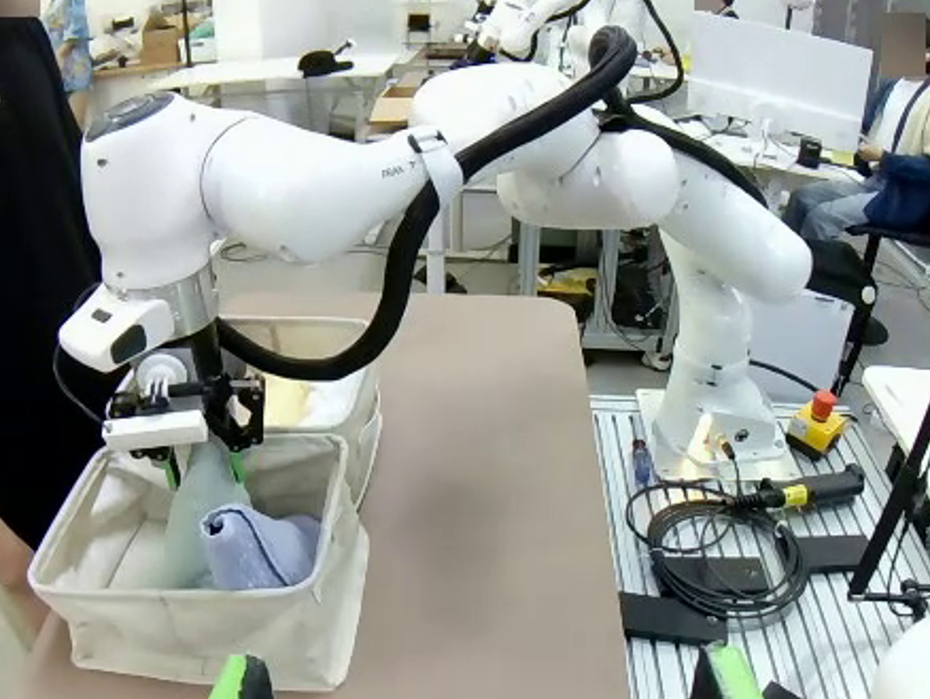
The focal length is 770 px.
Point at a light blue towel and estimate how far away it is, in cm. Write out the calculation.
Pixel: (257, 553)
Opposite edges: (260, 513), (260, 587)
Span in pixels = 587 - 513 = 74 px
Actual span ≈ 6.0 cm
Depth = focal length × actual span / span in pixels = 770 × 6.0 / 74 = 62.4 cm
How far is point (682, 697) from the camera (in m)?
0.839
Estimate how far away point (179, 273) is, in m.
0.526
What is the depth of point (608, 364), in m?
2.871
